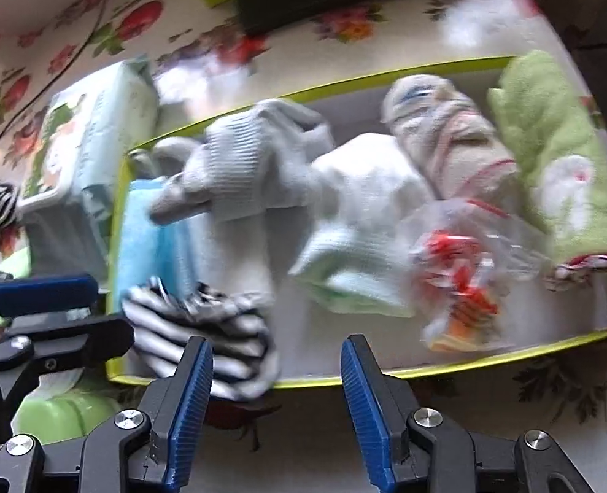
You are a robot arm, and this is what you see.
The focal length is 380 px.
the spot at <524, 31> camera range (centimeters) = 20.9
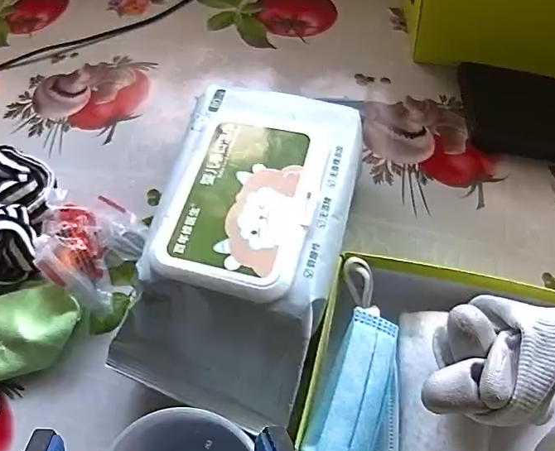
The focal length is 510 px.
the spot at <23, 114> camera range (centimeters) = 36.1
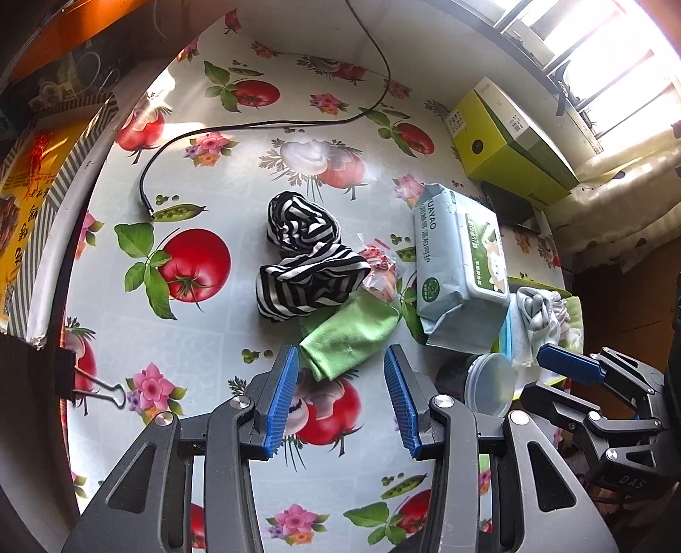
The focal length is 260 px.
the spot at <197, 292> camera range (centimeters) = 20.0
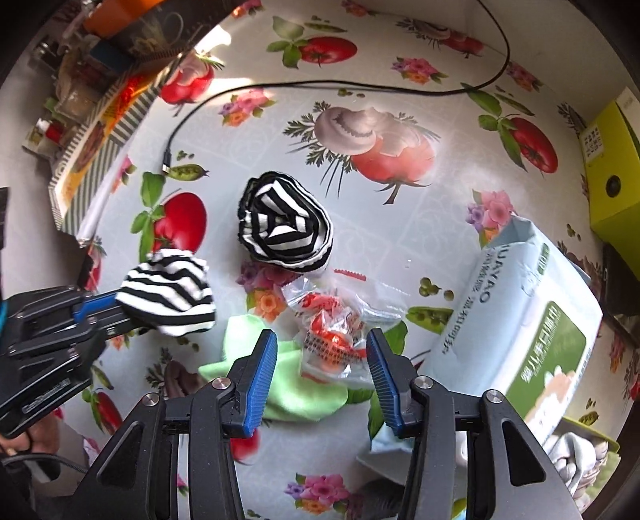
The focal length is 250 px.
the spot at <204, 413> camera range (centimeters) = 6.0
